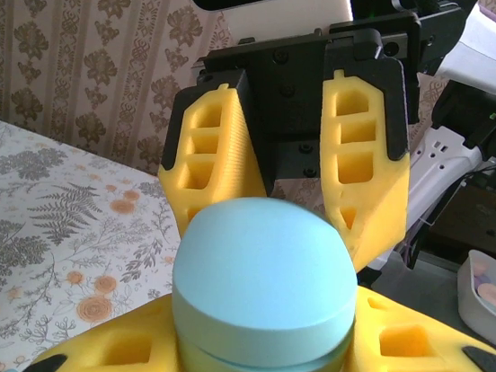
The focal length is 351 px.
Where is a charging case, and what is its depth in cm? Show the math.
Location: (266, 281)
Endpoints: (173, 297), (354, 297)
Apparent span = 354 - 173 = 181 px
True span: about 3.6 cm
Depth = focal length * true span / apparent span = 351 * 3.6 / 181 = 7.0 cm
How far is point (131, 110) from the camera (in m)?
0.736
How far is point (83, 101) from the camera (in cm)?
73.5
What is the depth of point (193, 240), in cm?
7.8
